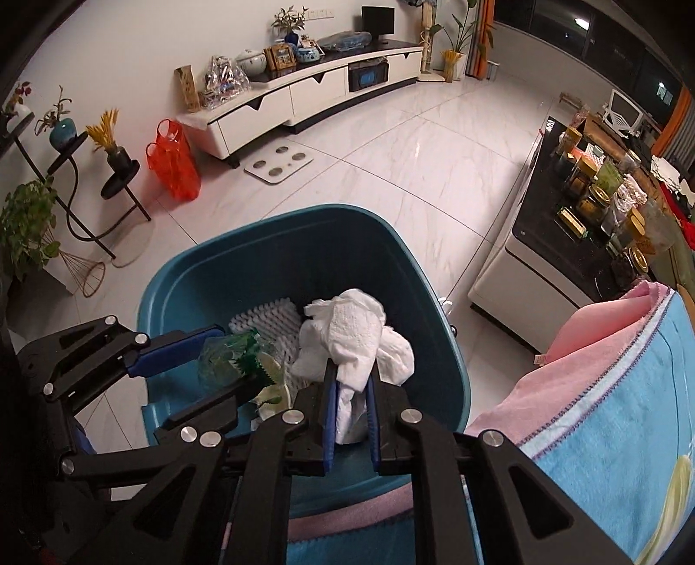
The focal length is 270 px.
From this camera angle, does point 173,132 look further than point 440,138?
No

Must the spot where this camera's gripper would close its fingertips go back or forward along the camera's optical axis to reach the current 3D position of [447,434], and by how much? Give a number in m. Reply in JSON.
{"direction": "back", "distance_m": 0.064}

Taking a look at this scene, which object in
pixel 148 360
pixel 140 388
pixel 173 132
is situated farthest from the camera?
pixel 173 132

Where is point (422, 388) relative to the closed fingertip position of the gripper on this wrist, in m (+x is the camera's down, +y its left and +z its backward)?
(0.025, -0.051, -0.051)

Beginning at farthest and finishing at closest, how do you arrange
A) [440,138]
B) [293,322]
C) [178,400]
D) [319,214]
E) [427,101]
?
[427,101] > [440,138] > [293,322] > [319,214] > [178,400]

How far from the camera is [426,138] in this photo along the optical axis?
1.315 metres

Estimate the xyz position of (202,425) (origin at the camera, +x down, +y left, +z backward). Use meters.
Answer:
(0.046, 0.055, -0.081)

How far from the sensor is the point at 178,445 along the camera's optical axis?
0.064m

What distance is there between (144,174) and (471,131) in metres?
2.020

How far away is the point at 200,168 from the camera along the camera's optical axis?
1.196 metres

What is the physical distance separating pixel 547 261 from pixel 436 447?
0.622m

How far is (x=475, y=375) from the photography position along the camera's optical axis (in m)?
0.757

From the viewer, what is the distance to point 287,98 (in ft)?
3.532

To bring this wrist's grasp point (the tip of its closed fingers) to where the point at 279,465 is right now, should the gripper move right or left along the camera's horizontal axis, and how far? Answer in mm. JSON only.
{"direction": "left", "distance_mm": 18}

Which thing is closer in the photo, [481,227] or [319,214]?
[319,214]

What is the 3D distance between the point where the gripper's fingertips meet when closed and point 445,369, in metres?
0.064

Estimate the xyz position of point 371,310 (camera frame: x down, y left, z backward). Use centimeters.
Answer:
(0.3, -1.0, -12.8)

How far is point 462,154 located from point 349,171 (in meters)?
0.686

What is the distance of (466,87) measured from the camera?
6.012ft

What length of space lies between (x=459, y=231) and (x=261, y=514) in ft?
3.704

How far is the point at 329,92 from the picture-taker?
125.3cm

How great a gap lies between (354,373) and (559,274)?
62.2 cm

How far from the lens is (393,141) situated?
1291 mm

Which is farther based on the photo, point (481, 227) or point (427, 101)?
point (427, 101)

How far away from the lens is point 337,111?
1.429m

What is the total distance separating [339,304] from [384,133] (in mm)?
1569

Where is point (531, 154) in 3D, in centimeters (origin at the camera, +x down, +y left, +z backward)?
(-104.4, -127.5, -134.0)
